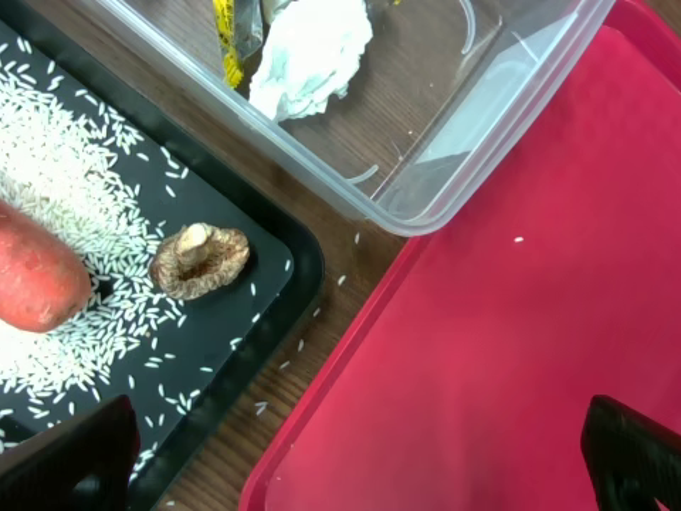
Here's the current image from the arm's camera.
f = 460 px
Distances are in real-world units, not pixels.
Q: distance between the spot at x=36, y=476 and the spot at x=641, y=58?
Answer: 37 centimetres
What is the Euclidean distance between the spot at x=338, y=139 and the spot at x=58, y=90?
Answer: 14 centimetres
How far does the camera sit from the spot at x=641, y=58?
Answer: 30 centimetres
how much further back is the spot at x=338, y=139 compared to the spot at x=36, y=476
Answer: 19 centimetres
Report the depth value at the spot at x=454, y=80.
Answer: 27 centimetres
Distance between the spot at x=454, y=80 and the spot at x=602, y=354 please
Answer: 20 centimetres
Checking: how far is the spot at x=335, y=379 from my camera right now?
Answer: 26 centimetres
Of the two, the spot at x=602, y=354 and the spot at x=58, y=90, which one is farther back?
Answer: the spot at x=602, y=354
